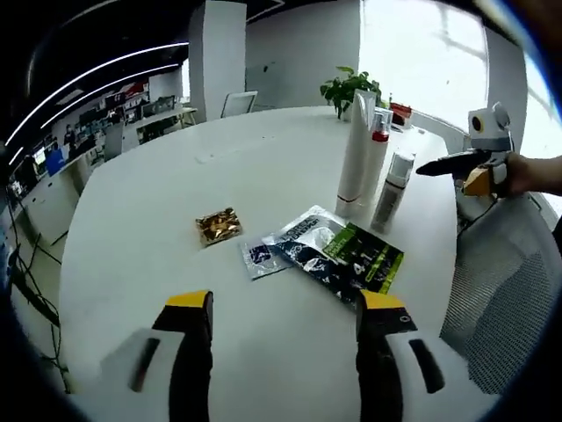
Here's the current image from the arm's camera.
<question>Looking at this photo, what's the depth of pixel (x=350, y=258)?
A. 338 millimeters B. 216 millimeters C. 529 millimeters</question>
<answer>B</answer>
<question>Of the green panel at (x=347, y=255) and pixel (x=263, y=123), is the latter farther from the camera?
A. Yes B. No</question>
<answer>A</answer>
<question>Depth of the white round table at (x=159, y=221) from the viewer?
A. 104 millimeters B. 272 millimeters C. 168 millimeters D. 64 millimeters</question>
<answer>B</answer>
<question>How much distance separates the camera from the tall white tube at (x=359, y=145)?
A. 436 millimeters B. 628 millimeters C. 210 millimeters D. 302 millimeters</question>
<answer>C</answer>
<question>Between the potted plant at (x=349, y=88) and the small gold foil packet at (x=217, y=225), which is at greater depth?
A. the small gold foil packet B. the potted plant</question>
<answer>B</answer>
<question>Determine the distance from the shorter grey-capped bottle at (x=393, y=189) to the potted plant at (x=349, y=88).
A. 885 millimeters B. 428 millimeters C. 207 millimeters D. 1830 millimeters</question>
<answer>A</answer>
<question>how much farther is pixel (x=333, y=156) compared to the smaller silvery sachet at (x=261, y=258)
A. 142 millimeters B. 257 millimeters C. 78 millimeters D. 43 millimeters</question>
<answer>B</answer>
